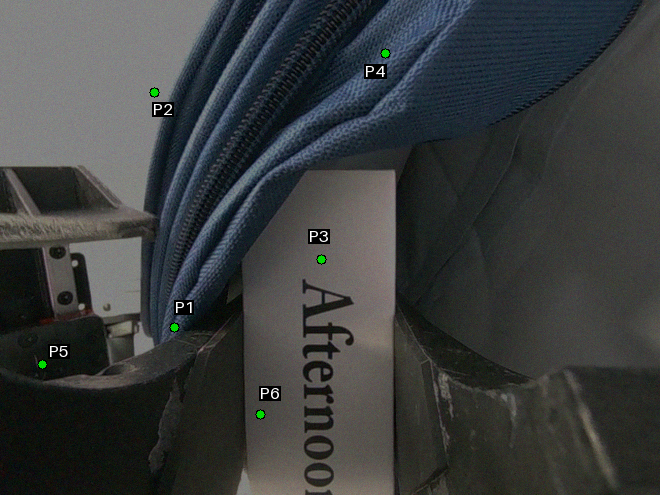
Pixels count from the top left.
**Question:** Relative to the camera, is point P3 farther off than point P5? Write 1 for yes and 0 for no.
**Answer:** 0

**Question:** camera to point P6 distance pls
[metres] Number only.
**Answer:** 0.108

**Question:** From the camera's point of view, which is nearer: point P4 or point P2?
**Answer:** point P4

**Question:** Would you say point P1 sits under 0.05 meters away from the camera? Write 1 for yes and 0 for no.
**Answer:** 0

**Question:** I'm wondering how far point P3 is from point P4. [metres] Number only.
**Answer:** 0.054

